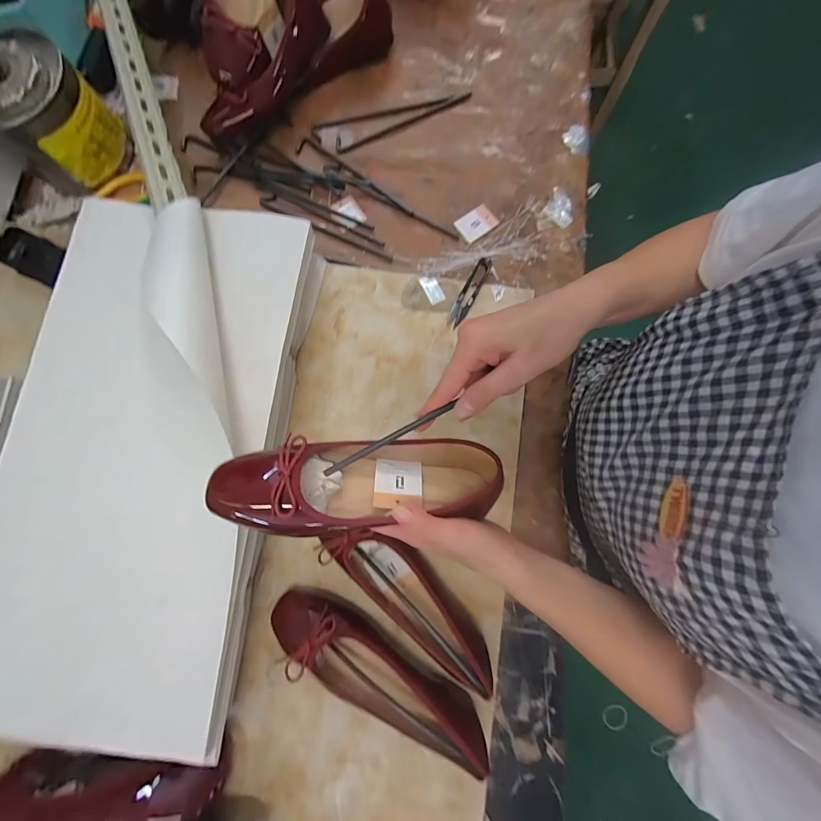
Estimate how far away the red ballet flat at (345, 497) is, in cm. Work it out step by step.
Opposite edges: (205, 488), (502, 488)
Physical size ~ 25.1 cm
Size in pixels = 502 - 205 = 297 px
Focal length ~ 360 px
Distance from the camera = focal length * physical size / size in pixels = 360 * 25.1 / 297 = 30.4 cm
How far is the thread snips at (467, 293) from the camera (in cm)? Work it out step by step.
Opposite edges: (489, 258), (450, 326)
Physical size ~ 10.1 cm
Size in pixels = sqrt((489 - 450)**2 + (326 - 258)**2) = 78 px
Distance from the camera = focal length * physical size / size in pixels = 360 * 10.1 / 78 = 46.6 cm
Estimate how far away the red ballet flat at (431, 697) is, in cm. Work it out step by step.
Opposite edges: (270, 619), (483, 732)
Physical size ~ 25.0 cm
Size in pixels = sqrt((483 - 270)**2 + (732 - 619)**2) = 241 px
Distance from the camera = focal length * physical size / size in pixels = 360 * 25.0 / 241 = 37.3 cm
